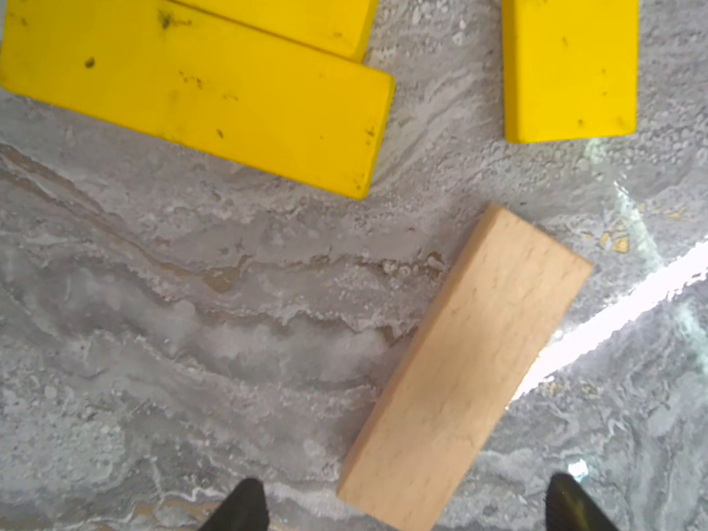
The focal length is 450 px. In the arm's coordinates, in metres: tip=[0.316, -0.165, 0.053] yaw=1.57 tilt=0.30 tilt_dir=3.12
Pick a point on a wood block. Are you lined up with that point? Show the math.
Wood block: at (463, 368)
Going straight down, the gripper lands at: (407, 417)
Gap right in the picture ≈ 0.015 m
Gap up in the picture ≈ 0.014 m
Picture right, in the arm's axes = (cos(yaw), sin(yaw)) = (cos(1.57), sin(1.57)) = (0.001, 1.000)
Picture up, in the arm's axes = (-sin(yaw), cos(yaw)) = (-1.000, 0.001)
Move = gap right × picture right + gap up × picture up = 0.015 × (0.001, 1.000) + 0.014 × (-1.000, 0.001) = (-0.014, 0.015) m
Goal = tip + move = (0.316, -0.165) + (-0.014, 0.015) = (0.302, -0.150) m
Length of the move = √((-0.014)² + 0.015²) = 0.021 m
Lined up (within 0.02 m)? 0.021 ≥ 0.02, so no
